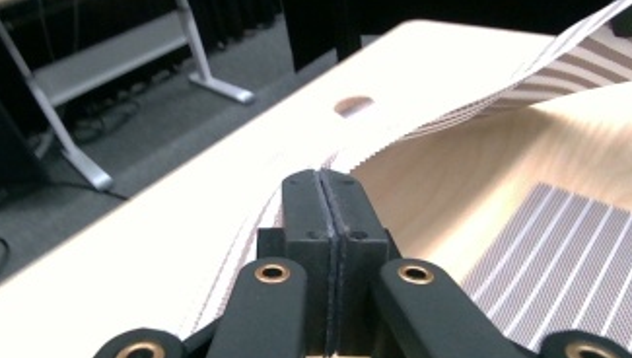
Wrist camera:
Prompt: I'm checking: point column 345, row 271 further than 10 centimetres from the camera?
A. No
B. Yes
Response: A. No

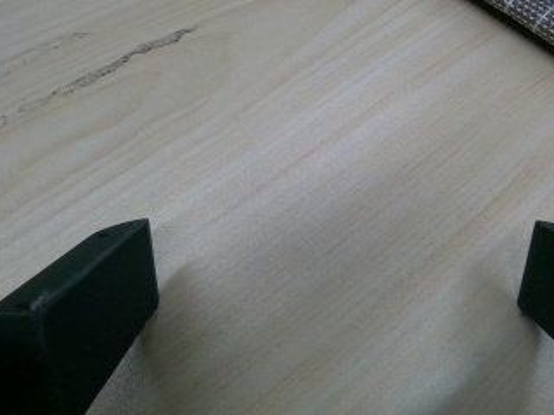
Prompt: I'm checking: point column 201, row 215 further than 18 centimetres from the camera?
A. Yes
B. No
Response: B. No

